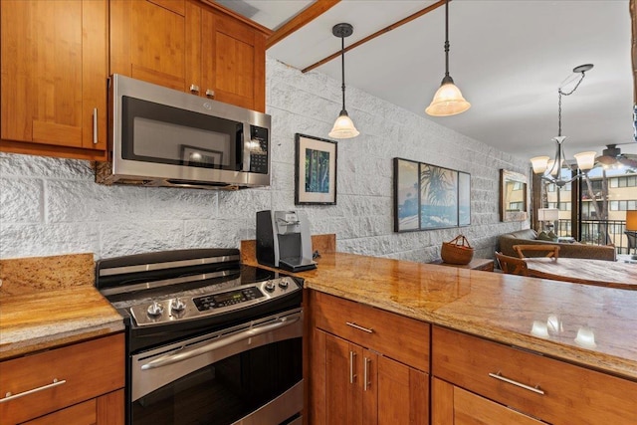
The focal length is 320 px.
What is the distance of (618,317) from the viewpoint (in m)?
0.96

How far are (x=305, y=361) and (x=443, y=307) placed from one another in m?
0.78

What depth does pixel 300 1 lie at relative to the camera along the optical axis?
5.42ft

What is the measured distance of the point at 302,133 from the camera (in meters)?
2.31

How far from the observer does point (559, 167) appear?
352 cm

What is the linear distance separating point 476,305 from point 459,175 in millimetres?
3417

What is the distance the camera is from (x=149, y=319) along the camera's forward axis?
41.2 inches

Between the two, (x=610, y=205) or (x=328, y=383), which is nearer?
(x=328, y=383)

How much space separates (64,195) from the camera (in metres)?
1.38

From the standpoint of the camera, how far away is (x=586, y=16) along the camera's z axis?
5.78 ft

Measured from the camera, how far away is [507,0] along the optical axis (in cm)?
163

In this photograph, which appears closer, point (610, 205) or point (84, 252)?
point (84, 252)

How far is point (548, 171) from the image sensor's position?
13.6 ft

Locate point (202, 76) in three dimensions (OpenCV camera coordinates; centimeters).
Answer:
(-54, -64, 150)

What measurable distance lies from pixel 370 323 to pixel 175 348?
71cm

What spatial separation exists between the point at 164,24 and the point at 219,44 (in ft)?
0.82

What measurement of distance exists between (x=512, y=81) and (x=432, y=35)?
1143 millimetres

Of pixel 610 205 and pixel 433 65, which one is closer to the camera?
pixel 433 65

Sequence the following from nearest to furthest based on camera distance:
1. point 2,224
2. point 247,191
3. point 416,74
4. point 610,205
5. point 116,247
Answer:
point 2,224
point 116,247
point 247,191
point 416,74
point 610,205

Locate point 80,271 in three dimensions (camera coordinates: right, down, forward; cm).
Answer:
(-105, 26, 141)

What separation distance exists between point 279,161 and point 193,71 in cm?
84

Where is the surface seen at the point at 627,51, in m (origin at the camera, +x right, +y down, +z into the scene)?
(2.06, -1.08, 2.14)

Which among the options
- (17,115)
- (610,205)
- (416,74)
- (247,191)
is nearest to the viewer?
(17,115)
